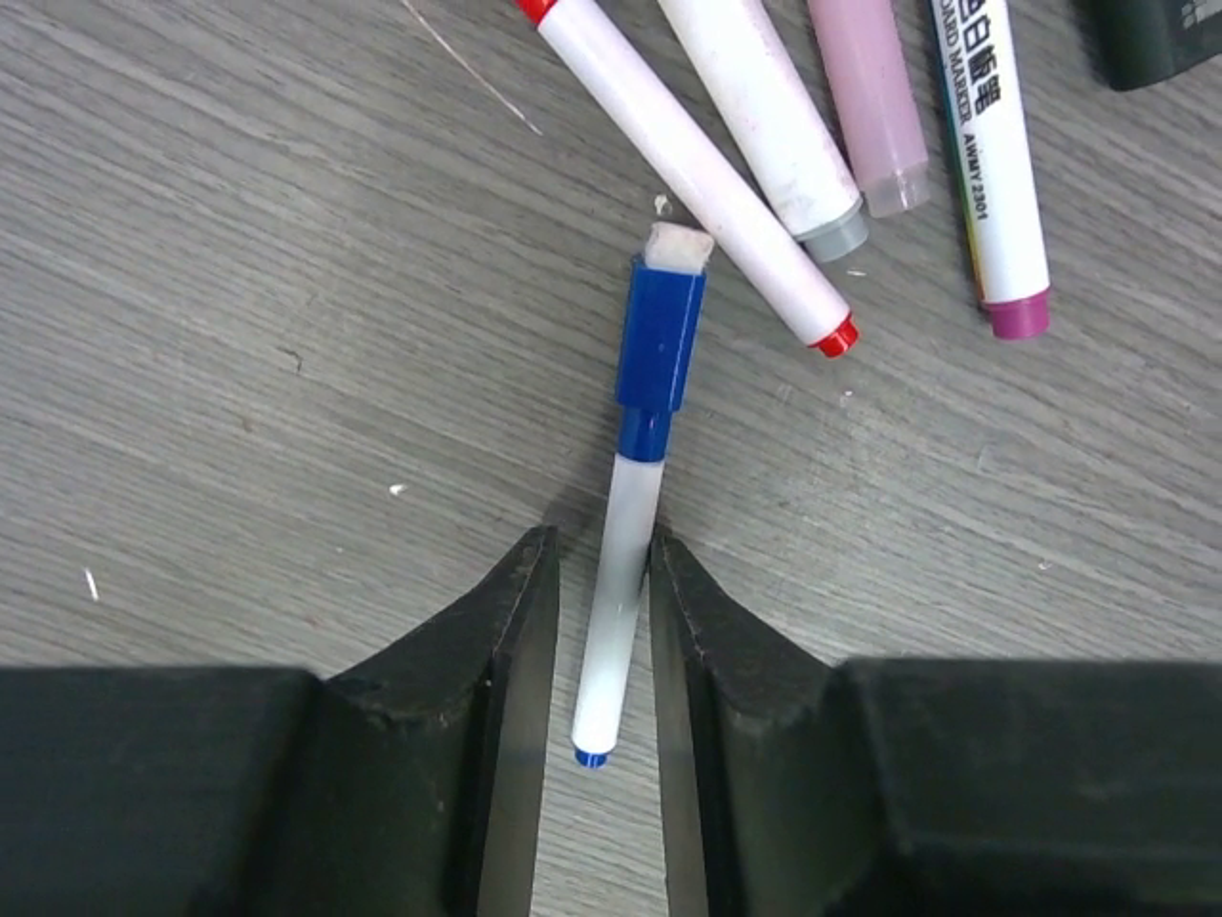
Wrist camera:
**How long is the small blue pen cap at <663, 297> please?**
~34 mm

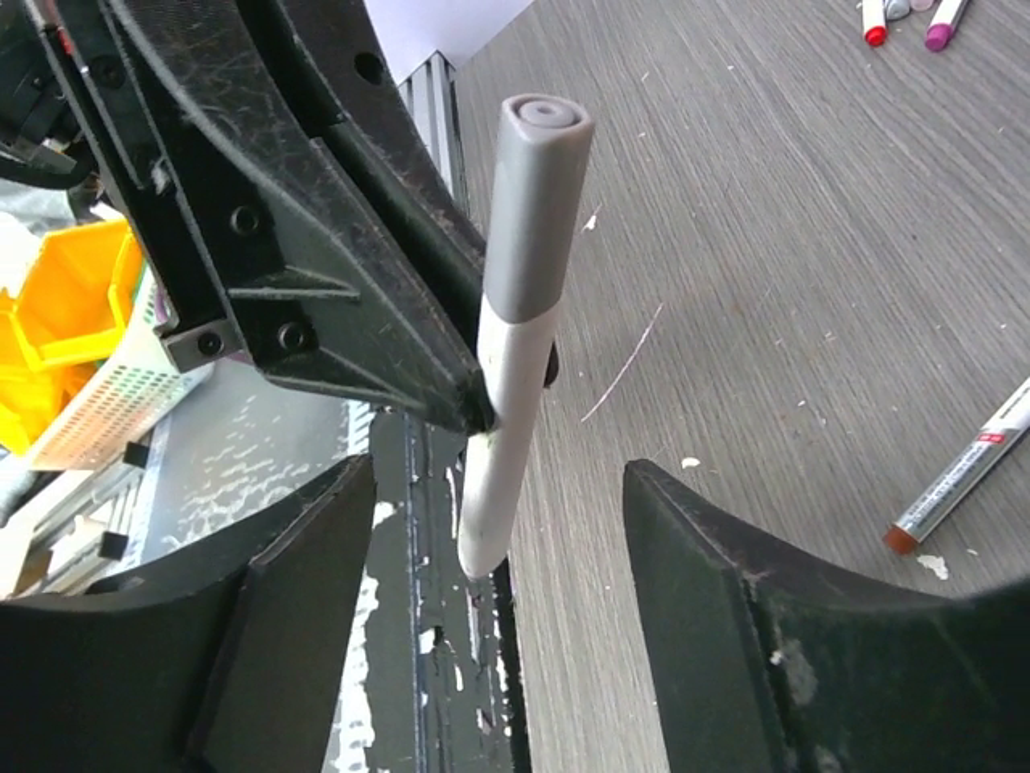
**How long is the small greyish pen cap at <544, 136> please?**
~32 mm

